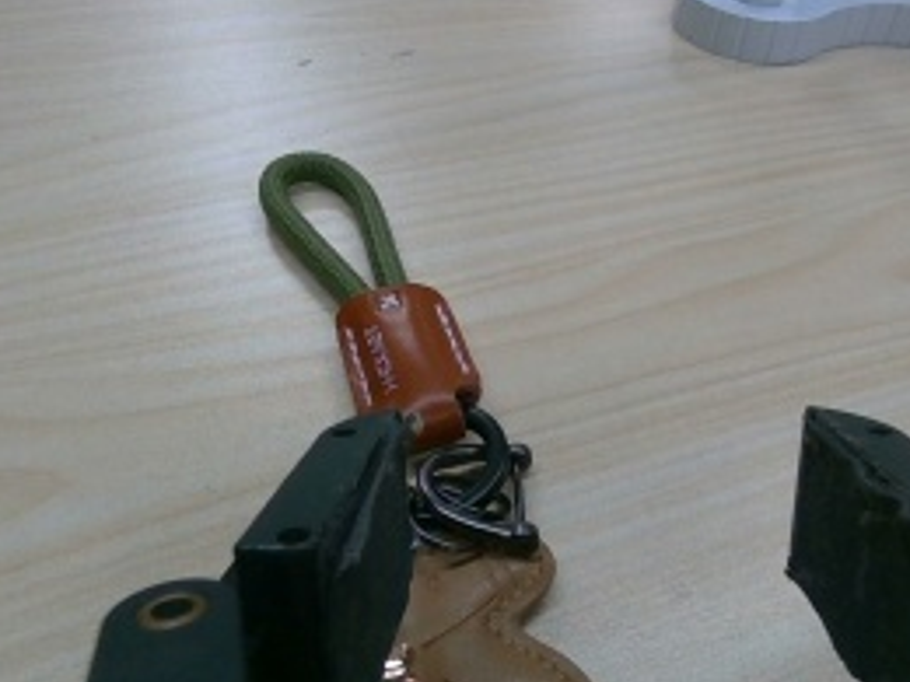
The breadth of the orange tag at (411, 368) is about 2.4 cm.
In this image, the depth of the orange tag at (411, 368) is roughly 15.0 cm.
